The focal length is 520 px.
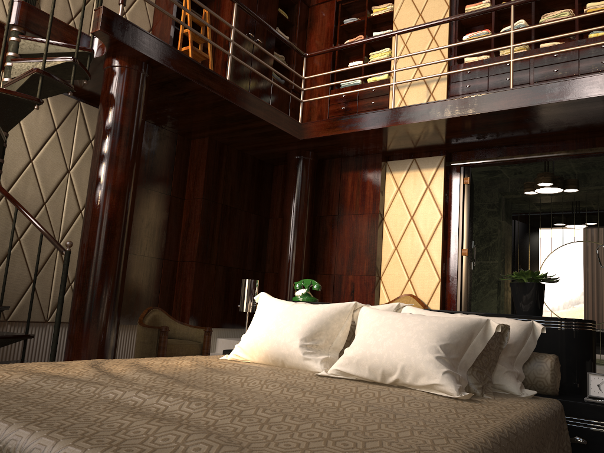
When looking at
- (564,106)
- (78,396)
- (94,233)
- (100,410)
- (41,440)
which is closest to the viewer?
(41,440)

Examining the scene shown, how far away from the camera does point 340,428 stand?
103 centimetres

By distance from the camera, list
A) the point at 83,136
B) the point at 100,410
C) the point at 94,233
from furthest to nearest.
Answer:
1. the point at 83,136
2. the point at 94,233
3. the point at 100,410

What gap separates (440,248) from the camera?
4.79 m

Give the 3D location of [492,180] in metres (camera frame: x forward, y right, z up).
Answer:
(6.22, 2.27, 0.55)

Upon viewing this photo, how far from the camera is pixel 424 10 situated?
17.4 feet

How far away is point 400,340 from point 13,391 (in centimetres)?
113

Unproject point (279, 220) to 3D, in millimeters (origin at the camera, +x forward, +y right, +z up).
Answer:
(5761, -244, 62)

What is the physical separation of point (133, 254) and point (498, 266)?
4.04 meters

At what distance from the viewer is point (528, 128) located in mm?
4254

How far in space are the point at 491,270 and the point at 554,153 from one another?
194 cm

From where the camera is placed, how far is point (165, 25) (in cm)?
476

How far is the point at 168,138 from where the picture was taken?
16.4 feet

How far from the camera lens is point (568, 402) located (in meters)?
1.87

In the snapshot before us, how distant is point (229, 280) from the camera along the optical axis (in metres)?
5.27

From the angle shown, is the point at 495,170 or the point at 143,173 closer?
the point at 143,173

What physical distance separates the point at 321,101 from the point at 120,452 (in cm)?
542

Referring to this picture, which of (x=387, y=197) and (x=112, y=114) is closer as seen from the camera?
(x=112, y=114)

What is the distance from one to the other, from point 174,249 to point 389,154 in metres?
2.31

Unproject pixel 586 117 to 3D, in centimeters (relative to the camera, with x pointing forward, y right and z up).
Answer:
(396, 215, 82)

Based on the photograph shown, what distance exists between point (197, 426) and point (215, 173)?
4.30 meters

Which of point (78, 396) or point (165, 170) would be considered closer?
point (78, 396)

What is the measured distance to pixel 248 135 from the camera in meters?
4.96
